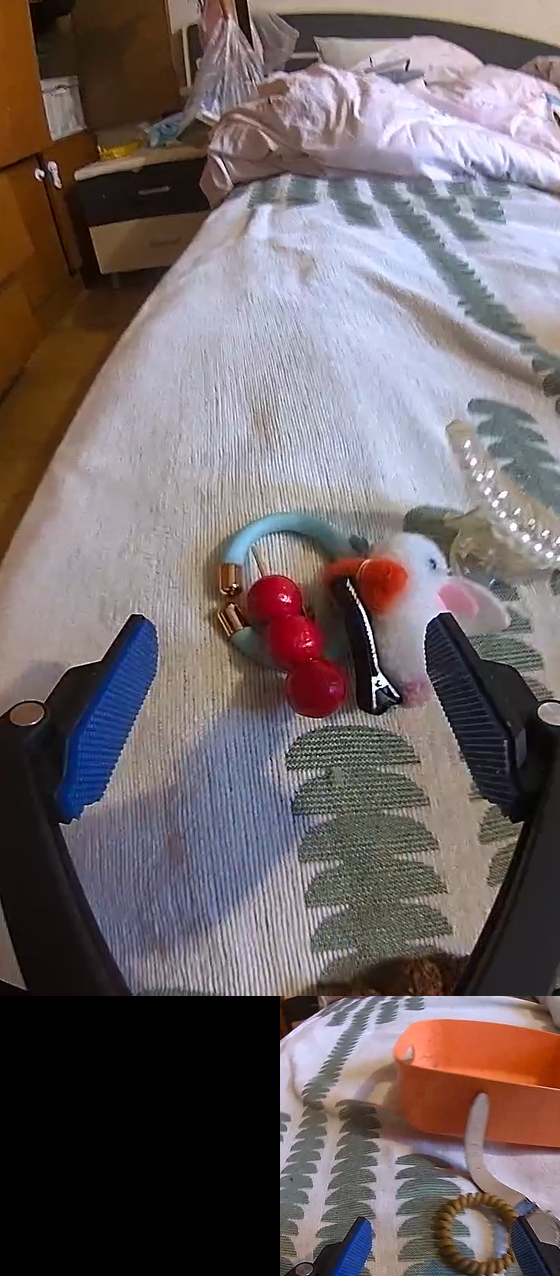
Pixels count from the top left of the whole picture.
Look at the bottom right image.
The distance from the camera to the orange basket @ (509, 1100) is 0.161 metres.
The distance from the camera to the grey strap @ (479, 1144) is 0.177 metres.
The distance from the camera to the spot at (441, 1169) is 0.191 metres.
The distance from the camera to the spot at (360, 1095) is 0.277 metres.
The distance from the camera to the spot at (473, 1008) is 0.513 metres.
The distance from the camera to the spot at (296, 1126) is 0.269 metres.
